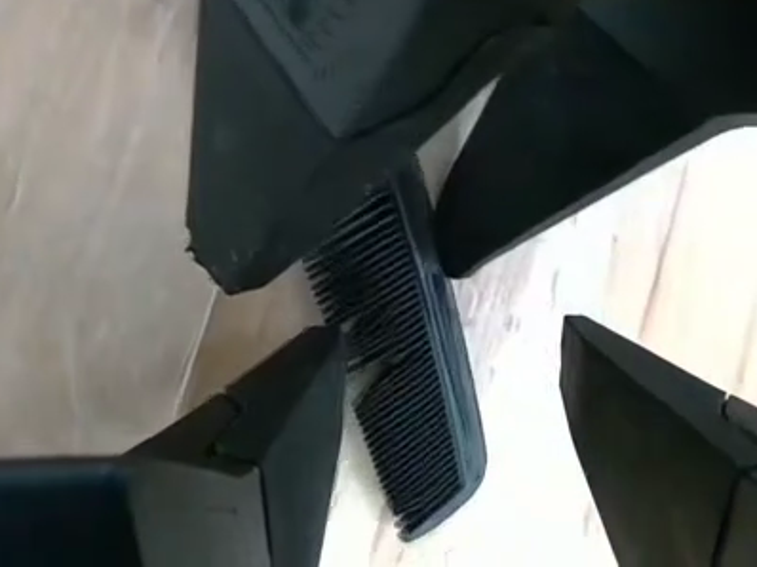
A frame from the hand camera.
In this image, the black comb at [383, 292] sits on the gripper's left.
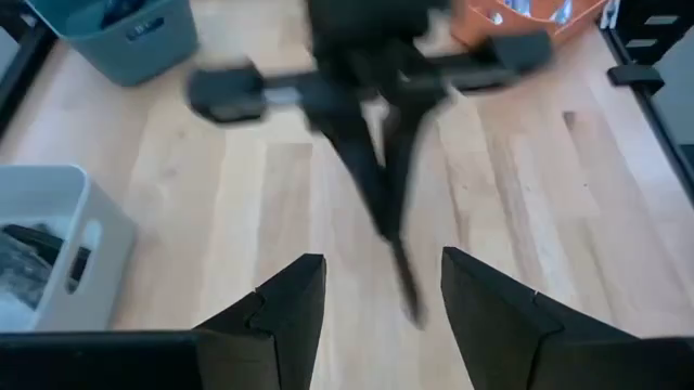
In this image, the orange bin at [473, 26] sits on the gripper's right.
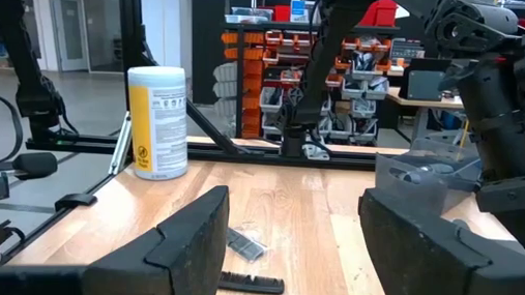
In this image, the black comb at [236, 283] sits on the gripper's left.
